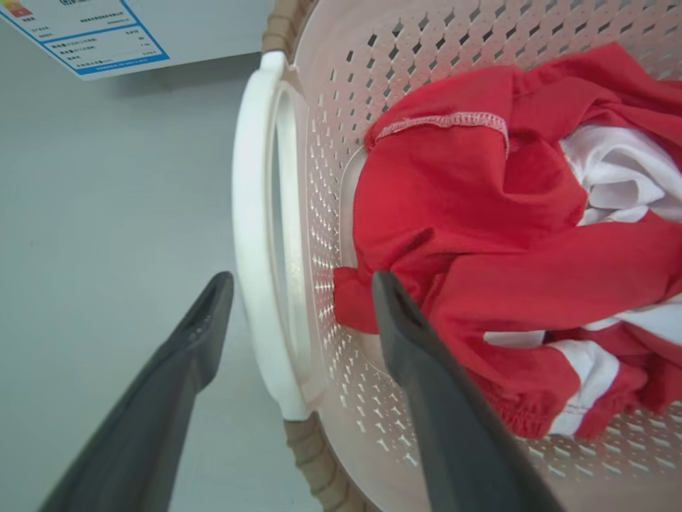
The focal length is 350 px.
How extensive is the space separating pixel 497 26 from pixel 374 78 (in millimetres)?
66

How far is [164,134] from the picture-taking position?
0.929ft

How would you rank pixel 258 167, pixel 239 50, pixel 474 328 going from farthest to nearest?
pixel 239 50 → pixel 474 328 → pixel 258 167

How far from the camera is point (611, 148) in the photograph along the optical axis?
197mm

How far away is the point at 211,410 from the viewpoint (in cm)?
25.8

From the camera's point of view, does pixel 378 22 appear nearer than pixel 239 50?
Yes

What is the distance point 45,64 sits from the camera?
28.5 centimetres

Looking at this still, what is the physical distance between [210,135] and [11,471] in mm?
331

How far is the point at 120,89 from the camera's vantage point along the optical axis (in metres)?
0.29

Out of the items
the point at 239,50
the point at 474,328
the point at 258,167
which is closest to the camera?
the point at 258,167

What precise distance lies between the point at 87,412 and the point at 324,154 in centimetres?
27.9

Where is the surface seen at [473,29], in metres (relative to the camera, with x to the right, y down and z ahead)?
(0.067, -0.115, 0.186)

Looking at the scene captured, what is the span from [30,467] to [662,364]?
440mm

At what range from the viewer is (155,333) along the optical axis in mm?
266

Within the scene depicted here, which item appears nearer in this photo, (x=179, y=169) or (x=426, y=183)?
(x=426, y=183)

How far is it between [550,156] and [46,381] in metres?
0.39

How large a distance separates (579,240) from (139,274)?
30.0 cm

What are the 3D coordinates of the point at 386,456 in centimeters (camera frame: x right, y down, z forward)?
(2.0, 8.9, 15.2)

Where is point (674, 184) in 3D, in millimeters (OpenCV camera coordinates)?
(183, -39, 204)

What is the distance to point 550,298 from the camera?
0.564 feet

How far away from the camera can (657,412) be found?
0.608 ft

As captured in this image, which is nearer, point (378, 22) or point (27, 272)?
point (378, 22)

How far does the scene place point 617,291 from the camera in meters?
0.18
